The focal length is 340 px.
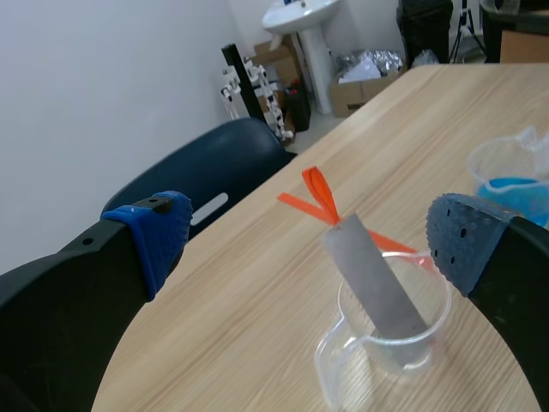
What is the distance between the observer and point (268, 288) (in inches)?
17.91

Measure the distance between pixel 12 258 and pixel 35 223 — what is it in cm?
10.5

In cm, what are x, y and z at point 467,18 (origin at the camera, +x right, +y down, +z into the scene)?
(139.4, -141.7, 244.1)

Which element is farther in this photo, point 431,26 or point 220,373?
point 431,26

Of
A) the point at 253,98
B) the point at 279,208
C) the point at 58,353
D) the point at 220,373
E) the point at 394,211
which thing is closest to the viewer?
the point at 58,353

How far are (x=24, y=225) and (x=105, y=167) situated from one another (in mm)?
328

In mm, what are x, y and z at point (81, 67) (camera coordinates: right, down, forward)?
(-631, -467, 1077)

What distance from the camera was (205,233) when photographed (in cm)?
60.0

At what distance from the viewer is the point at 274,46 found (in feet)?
8.169

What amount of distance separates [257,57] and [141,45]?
4.242 feet

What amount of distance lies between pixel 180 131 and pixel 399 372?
1428mm

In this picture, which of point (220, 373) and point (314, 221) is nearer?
point (220, 373)

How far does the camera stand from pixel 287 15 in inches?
86.96

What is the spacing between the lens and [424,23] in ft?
6.989

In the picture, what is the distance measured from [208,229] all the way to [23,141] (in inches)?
25.68

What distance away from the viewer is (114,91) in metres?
1.188

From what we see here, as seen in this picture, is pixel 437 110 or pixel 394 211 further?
pixel 437 110

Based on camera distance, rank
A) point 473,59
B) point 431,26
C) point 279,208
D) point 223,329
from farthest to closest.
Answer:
point 473,59, point 431,26, point 279,208, point 223,329

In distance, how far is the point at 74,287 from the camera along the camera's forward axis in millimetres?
72

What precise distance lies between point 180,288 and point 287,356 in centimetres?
21.8

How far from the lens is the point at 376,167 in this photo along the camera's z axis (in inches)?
22.84

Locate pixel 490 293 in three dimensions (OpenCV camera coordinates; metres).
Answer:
(0.058, 0.022, 0.091)

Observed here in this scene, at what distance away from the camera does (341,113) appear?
2486mm
